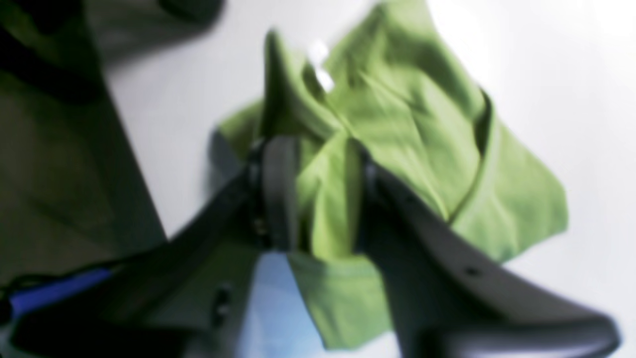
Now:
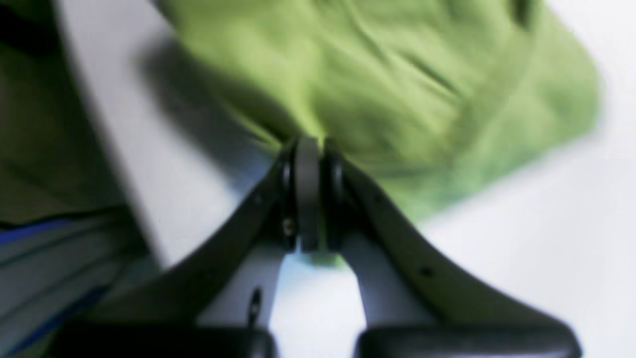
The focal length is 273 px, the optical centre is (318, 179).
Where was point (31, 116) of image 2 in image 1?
[63, 154]
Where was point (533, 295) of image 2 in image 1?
out of view
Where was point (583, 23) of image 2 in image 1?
[554, 116]
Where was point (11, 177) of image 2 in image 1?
[37, 211]
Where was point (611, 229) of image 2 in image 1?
[599, 297]
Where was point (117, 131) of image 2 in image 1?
[159, 202]
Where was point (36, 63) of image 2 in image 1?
[74, 108]
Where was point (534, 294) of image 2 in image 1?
out of view
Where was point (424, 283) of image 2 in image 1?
on the gripper
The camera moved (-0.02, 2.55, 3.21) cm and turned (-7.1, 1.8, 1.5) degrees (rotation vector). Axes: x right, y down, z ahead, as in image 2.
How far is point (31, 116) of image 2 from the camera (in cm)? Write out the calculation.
Same point in image 1: (63, 154)
Lens distortion: small
Corrected for the turn = (63, 154) rotated by (7.1, -1.8, -1.5) degrees = (40, 125)
Disparity in x = 40 - 31 = 9 px, too small to triangulate
Depth by eye ≈ 79.2 cm
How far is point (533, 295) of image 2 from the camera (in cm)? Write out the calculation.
Same point in image 1: out of view, so can't triangulate
Depth by eye ≈ 21.6 cm
